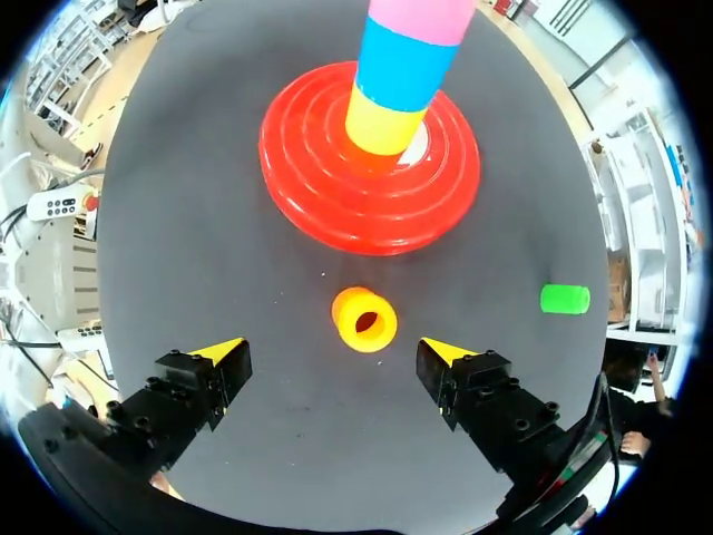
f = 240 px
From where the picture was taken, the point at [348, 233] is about 0.14 metres away.
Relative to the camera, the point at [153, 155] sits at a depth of 0.16 metres.
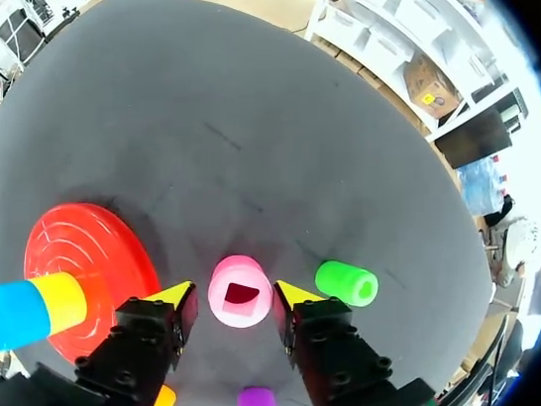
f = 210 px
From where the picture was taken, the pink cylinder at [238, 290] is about 0.10 metres away.
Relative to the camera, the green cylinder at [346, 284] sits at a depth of 0.12 metres.
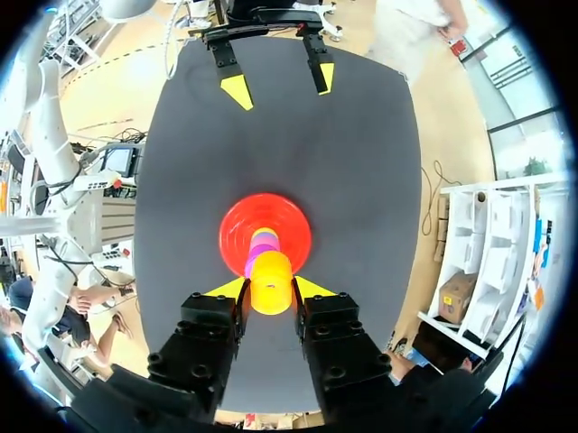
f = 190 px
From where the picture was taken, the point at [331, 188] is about 0.37 metres away.
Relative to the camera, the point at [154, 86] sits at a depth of 1.00 metres.
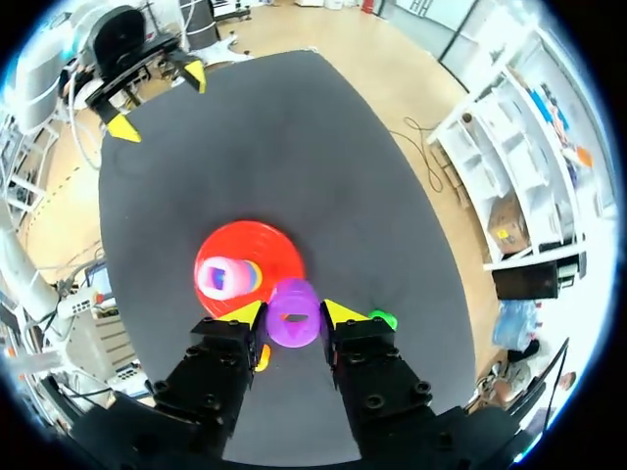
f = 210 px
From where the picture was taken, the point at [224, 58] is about 1.24 metres away.
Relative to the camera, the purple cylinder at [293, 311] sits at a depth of 0.09 metres.
